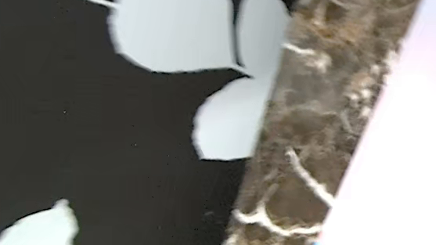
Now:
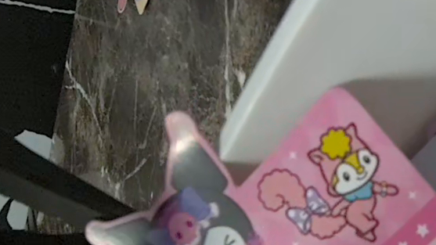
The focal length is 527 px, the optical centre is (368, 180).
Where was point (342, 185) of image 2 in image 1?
out of view
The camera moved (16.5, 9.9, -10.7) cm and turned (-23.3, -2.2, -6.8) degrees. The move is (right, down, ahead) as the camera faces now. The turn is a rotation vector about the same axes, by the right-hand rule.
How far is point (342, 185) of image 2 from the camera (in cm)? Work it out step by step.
Match in image 1: out of view, so can't triangulate
Depth ≈ 10.2 cm
